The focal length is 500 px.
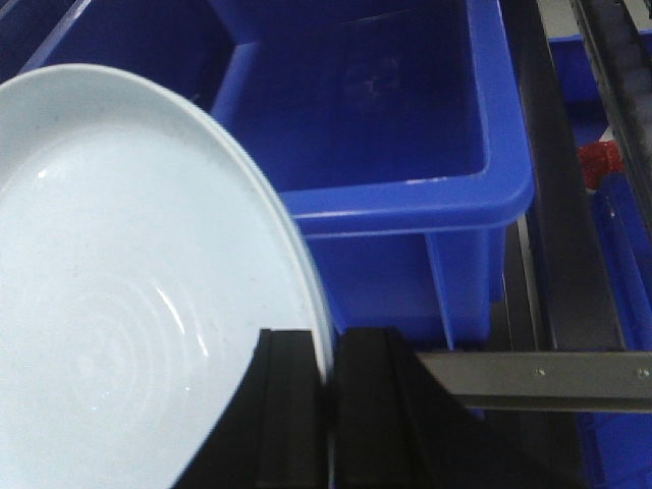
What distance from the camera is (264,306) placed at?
136mm

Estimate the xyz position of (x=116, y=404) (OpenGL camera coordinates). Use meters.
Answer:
(-0.064, -0.054, -0.156)

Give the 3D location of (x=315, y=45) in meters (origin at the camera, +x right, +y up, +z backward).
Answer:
(-0.013, 0.229, -0.633)

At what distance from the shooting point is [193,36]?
0.612m

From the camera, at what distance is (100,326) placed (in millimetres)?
160

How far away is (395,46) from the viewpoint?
583mm

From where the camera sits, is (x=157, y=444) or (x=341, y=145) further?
(x=341, y=145)

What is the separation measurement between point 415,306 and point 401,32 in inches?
16.18

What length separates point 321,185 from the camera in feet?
1.570

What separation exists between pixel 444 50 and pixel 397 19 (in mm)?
92

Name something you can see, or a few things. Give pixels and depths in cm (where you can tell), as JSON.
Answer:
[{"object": "blue crate", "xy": [408, 132], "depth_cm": 49.1}, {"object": "rail", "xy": [540, 379]}]

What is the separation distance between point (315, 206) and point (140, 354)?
9.5 cm

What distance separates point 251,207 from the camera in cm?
13.9

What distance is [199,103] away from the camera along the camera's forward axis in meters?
0.604

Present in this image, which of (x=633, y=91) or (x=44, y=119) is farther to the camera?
(x=633, y=91)

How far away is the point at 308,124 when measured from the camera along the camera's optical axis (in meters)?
0.542

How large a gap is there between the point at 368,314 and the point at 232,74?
0.439 meters

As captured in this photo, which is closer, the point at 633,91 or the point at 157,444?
the point at 157,444
